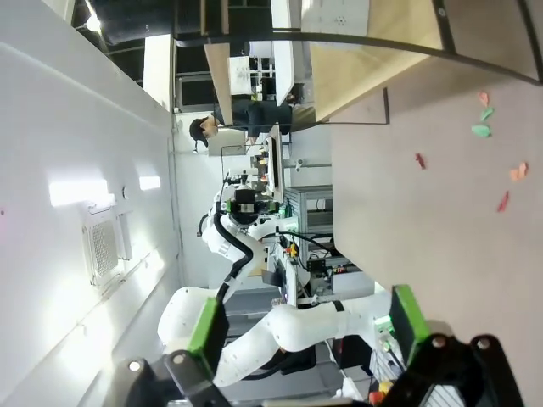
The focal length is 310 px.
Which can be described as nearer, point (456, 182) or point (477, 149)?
point (477, 149)

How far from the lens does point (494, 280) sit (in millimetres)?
326

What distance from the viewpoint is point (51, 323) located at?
167.1 centimetres

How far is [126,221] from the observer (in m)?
3.17

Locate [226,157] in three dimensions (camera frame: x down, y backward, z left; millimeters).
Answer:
(-945, -5455, 838)

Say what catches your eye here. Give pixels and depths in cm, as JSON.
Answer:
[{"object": "shelf", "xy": [372, 59], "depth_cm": 31.2}]

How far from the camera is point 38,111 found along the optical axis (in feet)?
5.47

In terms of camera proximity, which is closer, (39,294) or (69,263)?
(39,294)

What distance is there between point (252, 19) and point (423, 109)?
15.684ft

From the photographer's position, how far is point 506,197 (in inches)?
11.85

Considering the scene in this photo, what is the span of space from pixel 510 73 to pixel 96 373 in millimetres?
2927

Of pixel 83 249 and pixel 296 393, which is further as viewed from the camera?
pixel 296 393

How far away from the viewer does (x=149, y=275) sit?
3.81 meters

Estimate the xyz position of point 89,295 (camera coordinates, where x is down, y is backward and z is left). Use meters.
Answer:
(0.766, -2.305, 1.623)

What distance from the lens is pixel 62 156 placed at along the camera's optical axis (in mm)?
2034

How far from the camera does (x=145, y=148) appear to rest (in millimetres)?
3997

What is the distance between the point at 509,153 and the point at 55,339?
253.1 cm

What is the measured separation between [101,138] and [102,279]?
1.40m
